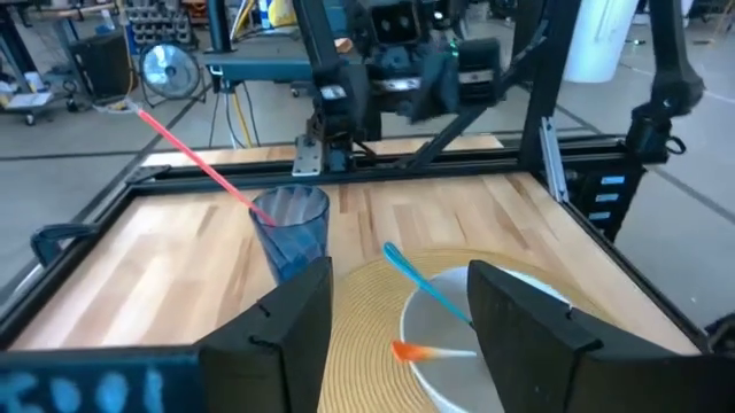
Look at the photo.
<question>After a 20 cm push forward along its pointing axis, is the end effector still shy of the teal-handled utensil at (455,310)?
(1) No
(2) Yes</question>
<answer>2</answer>
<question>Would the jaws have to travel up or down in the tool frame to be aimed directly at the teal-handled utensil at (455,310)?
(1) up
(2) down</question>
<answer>2</answer>
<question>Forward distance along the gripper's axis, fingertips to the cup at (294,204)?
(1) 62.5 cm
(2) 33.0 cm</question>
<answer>2</answer>
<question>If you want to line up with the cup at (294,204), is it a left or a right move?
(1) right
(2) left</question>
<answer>2</answer>
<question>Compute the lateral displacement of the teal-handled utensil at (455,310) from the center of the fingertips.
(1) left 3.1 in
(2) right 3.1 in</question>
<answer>2</answer>
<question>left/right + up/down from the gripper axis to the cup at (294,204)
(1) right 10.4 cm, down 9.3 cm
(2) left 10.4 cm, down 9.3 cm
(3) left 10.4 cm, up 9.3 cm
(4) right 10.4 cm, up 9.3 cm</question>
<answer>2</answer>
